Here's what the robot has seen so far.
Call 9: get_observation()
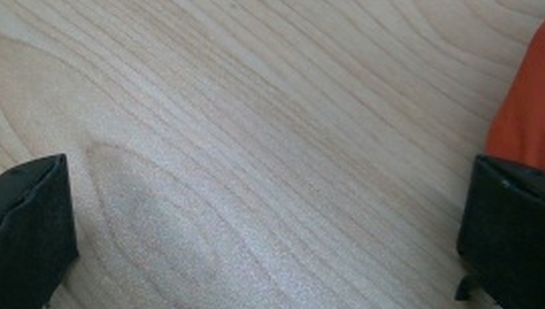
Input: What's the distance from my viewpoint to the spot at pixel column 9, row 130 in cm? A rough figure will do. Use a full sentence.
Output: In this image, the depth of the spot at pixel column 9, row 130 is roughly 11 cm.
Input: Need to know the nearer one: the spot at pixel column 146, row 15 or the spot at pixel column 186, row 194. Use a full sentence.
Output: From the camera's viewpoint, the closer of the spot at pixel column 146, row 15 and the spot at pixel column 186, row 194 is the spot at pixel column 186, row 194.
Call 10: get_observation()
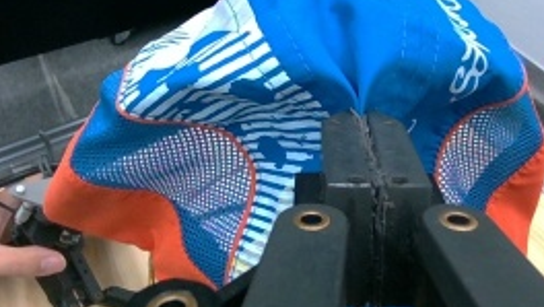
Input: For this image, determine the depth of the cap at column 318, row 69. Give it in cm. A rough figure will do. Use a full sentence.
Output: The distance between the lens and the cap at column 318, row 69 is 11 cm.
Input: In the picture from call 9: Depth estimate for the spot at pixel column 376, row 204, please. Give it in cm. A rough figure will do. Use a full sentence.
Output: From where the picture was taken, the spot at pixel column 376, row 204 is about 11 cm away.
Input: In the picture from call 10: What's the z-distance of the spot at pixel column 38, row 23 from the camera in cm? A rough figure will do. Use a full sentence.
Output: The distance between the lens and the spot at pixel column 38, row 23 is 128 cm.
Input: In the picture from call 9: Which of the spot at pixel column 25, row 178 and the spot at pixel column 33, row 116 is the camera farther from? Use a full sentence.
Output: Comparing how far the spot at pixel column 25, row 178 and the spot at pixel column 33, row 116 are from the camera, the farther is the spot at pixel column 33, row 116.
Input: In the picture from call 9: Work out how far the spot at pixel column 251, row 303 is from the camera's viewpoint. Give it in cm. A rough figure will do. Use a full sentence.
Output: The range from the camera to the spot at pixel column 251, row 303 is 9 cm.
